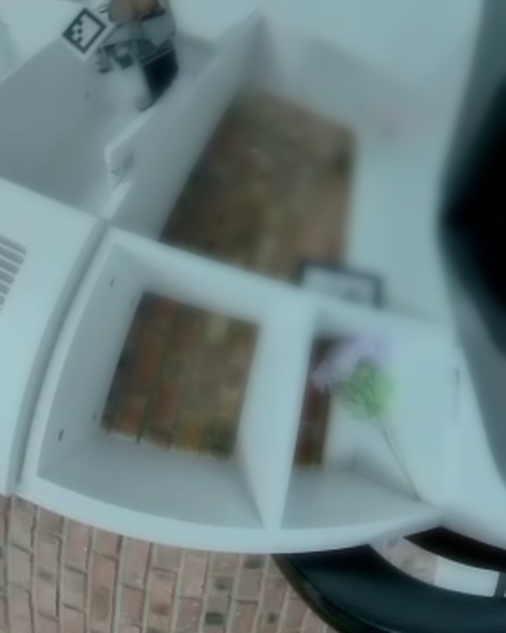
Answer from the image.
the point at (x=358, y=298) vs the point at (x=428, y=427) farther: the point at (x=358, y=298)
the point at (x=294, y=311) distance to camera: 0.361 m
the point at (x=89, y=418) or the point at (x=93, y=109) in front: the point at (x=89, y=418)
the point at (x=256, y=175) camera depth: 0.691 m
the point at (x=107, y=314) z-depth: 0.356 m
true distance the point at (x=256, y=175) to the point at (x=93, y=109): 0.474 m
